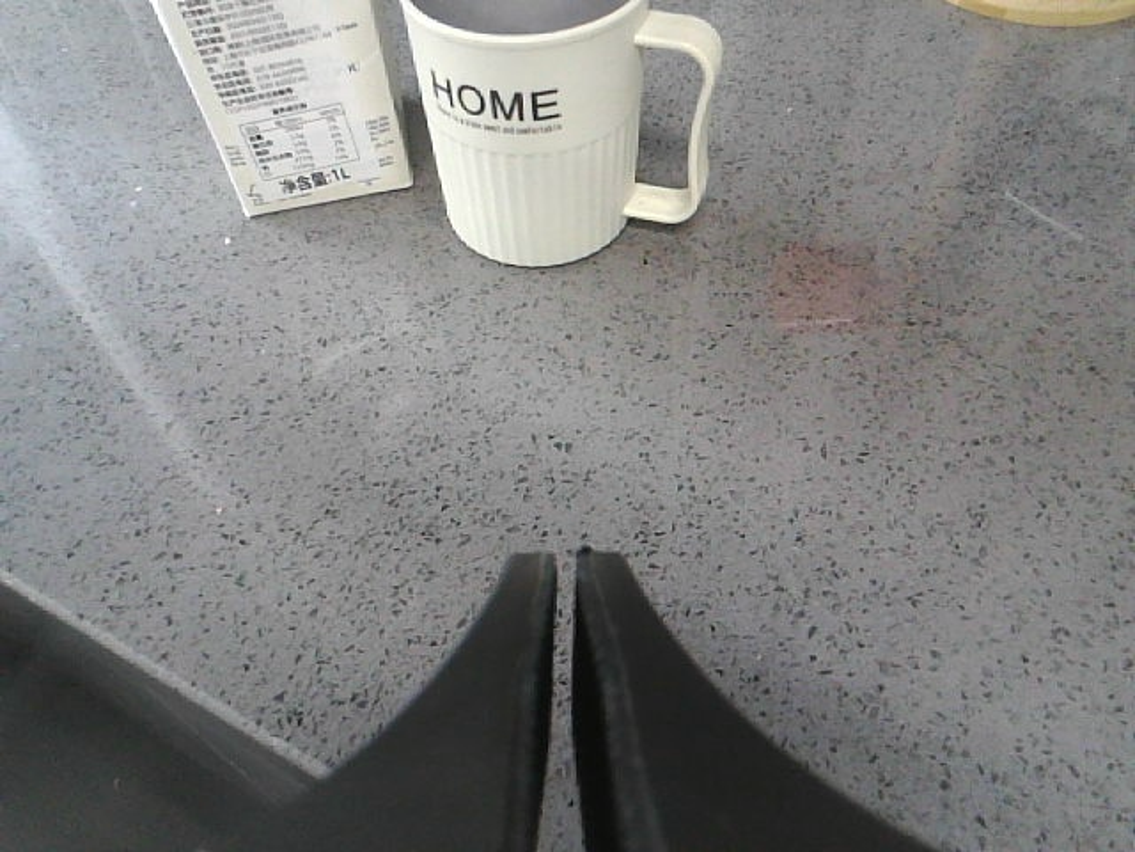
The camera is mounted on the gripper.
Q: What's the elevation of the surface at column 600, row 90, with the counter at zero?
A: Around 7.1 cm.
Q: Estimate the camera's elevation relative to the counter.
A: Around 23.6 cm.
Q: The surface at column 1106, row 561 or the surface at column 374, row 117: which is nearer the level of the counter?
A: The surface at column 1106, row 561.
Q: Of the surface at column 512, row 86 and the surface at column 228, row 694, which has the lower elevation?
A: The surface at column 228, row 694.
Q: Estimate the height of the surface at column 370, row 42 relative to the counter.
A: Around 6.8 cm.
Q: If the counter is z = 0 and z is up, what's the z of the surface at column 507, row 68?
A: Around 8.5 cm.
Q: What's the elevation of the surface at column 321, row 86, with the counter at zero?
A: Around 5.5 cm.
